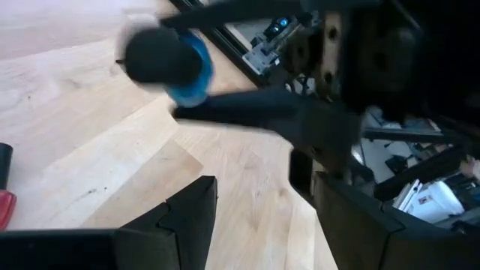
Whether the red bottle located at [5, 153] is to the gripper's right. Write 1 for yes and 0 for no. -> 0
